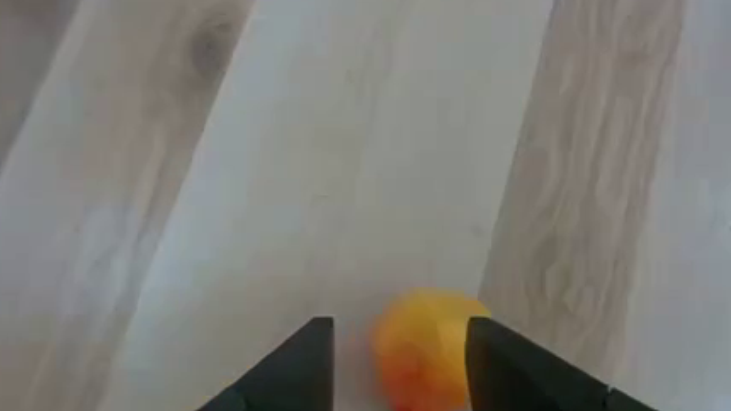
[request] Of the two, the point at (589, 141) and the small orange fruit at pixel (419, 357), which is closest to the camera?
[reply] the small orange fruit at pixel (419, 357)
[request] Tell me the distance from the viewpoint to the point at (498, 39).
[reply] about 177 mm
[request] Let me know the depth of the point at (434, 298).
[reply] about 144 mm
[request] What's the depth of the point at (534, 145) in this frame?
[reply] about 171 mm
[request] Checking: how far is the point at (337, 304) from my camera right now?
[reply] about 149 mm
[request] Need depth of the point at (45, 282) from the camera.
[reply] about 136 mm
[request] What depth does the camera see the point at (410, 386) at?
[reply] about 122 mm
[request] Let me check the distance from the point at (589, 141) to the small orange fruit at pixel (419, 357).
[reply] about 95 mm
